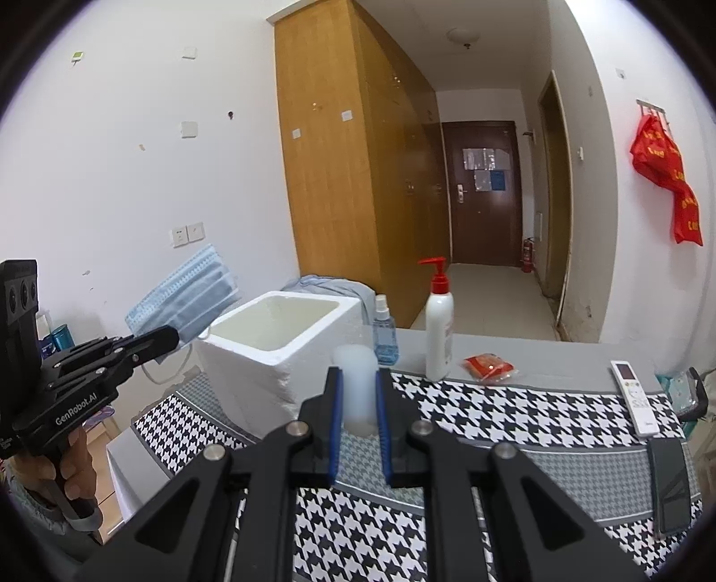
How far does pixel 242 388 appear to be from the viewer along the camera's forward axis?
0.294 metres

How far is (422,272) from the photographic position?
2.387 meters

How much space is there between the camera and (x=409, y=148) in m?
1.927

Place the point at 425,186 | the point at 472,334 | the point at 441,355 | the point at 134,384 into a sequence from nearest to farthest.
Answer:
the point at 441,355 < the point at 134,384 < the point at 472,334 < the point at 425,186

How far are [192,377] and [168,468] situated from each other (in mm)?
1009

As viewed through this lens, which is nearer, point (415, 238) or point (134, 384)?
point (134, 384)

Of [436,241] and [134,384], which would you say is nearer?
[134,384]

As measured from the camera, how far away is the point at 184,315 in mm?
171

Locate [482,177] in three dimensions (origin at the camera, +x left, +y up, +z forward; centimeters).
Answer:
(-166.6, 170.6, 314.2)

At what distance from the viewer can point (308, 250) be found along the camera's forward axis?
1.738 meters

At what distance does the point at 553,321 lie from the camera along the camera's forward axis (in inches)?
75.51

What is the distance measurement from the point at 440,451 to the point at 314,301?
1.136ft

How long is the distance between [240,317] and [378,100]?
1.647 meters

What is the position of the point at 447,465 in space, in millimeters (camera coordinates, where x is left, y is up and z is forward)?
(-24, -43, 61)

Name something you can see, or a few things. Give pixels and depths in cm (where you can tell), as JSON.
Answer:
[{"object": "houndstooth tablecloth", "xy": [514, 412], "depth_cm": 33.1}, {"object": "small blue spray bottle", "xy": [383, 336], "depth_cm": 48.4}, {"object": "foam box", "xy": [277, 354], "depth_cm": 25.9}, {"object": "red packet", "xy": [490, 365], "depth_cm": 40.7}, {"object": "white translucent soft cylinder", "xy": [355, 385], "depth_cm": 11.9}, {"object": "remote", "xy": [633, 396]}]

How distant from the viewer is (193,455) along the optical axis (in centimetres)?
31.0

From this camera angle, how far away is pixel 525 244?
3.094 meters

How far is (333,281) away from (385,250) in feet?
1.217
